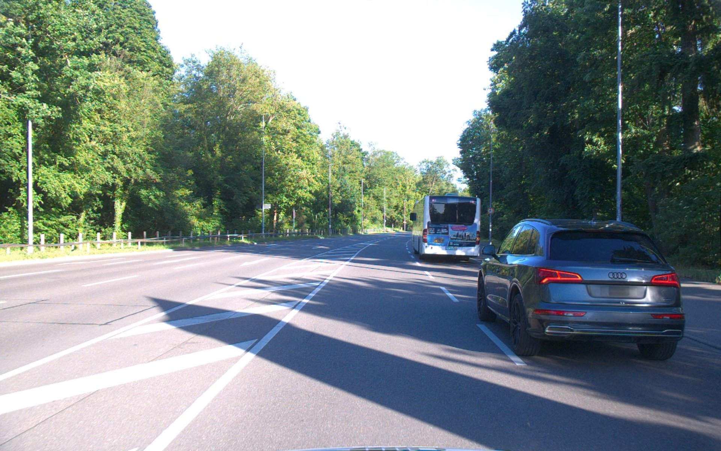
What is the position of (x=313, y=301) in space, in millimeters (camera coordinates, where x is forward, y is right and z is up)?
(12594, -1100, -1573)

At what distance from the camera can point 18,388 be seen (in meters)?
5.58

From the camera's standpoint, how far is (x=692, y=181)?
2114cm

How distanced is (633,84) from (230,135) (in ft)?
138

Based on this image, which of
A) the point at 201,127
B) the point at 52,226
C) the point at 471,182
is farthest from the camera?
the point at 471,182

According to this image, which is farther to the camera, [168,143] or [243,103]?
[243,103]

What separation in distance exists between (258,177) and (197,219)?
488 inches

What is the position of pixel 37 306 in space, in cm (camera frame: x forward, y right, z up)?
(1104, -599, -147)

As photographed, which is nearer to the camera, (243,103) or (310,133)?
(243,103)

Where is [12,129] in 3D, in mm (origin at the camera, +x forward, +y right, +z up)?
(30507, -17825, 4443)

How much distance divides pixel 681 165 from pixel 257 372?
1955 centimetres

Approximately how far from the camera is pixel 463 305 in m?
12.5

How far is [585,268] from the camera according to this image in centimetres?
633

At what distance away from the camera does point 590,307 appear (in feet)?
20.5

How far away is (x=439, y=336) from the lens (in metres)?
8.86

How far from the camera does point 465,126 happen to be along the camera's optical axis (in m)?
77.5

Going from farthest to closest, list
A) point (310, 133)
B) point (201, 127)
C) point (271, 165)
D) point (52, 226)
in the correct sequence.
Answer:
1. point (310, 133)
2. point (271, 165)
3. point (201, 127)
4. point (52, 226)

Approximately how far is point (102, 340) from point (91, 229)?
40160 mm

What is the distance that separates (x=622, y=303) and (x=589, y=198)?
83.0ft

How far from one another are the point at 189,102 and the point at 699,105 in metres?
44.7

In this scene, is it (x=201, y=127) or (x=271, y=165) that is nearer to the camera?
(x=201, y=127)

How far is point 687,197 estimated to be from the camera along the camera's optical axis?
838 inches

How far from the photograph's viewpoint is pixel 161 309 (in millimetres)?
10779
